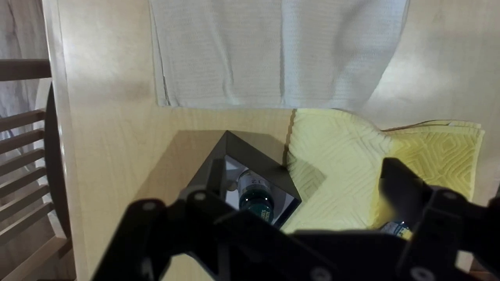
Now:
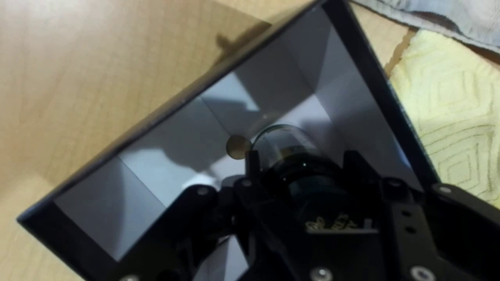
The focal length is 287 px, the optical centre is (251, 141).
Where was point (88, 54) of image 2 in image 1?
[157, 169]
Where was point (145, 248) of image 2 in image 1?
on the gripper
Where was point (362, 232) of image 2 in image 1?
on the gripper
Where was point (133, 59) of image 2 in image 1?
[174, 165]
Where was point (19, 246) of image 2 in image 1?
hidden
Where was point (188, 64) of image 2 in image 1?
[197, 160]
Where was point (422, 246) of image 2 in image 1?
on the gripper
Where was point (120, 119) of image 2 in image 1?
[177, 190]
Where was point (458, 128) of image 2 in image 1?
[339, 144]
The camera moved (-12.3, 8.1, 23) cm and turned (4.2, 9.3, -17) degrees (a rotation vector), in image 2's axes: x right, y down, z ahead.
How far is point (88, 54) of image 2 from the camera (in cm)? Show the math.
In image 1: (157, 169)
Lens distortion: small
Corrected for the turn = (157, 169) rotated by (-4.2, -9.3, 17) degrees = (94, 155)
Shift in y = 155 − 54 = 101 px
Pixels from centre = 155 − 141 = 14 px
Depth = (focal length × move down − pixels from centre × move ahead) / shift = (287 × 8.1 − 14 × 23) / 101 = (2324.7 − 322) / 101 = 2002.7 / 101 = 19.8 cm
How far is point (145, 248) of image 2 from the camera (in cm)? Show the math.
In image 1: it moves with the camera, so can't triangulate
Depth by eye ≈ 8.6 cm
